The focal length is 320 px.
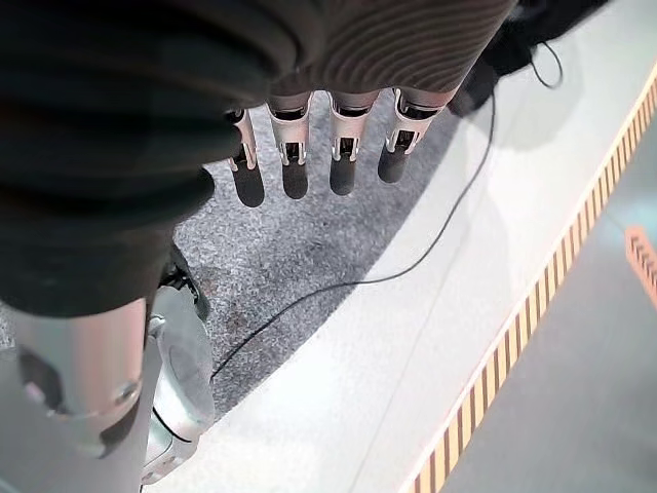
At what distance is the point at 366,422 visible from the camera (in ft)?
2.32

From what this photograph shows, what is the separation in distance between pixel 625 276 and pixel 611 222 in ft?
0.62

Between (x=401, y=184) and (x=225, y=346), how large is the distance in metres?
0.56

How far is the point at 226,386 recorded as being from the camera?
1.987ft

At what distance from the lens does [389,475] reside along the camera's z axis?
2.350 ft

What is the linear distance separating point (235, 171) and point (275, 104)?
0.203 feet

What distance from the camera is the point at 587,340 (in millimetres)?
998

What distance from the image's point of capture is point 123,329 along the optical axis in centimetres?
8.2

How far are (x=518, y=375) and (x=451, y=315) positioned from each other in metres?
0.27

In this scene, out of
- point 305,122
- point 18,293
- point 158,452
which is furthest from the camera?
point 158,452

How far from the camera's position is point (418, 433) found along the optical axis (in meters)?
0.75

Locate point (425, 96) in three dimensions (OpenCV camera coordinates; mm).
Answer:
(35, -52, 103)

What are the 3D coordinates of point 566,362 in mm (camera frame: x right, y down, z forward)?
(737, 288, 956)

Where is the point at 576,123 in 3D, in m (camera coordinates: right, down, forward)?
(0.882, -0.469, 1.095)

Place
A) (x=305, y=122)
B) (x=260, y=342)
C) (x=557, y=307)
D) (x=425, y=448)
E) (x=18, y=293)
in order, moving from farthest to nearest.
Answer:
1. (x=557, y=307)
2. (x=425, y=448)
3. (x=260, y=342)
4. (x=305, y=122)
5. (x=18, y=293)

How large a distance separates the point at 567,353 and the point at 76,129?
123.4 cm

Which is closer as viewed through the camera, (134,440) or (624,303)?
(134,440)

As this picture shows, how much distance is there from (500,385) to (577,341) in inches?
13.33

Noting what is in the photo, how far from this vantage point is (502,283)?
900 millimetres

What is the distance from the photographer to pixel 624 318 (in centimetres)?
107.6

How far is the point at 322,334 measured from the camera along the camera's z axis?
688 millimetres

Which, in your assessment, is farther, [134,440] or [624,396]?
[624,396]

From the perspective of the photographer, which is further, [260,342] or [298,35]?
[260,342]
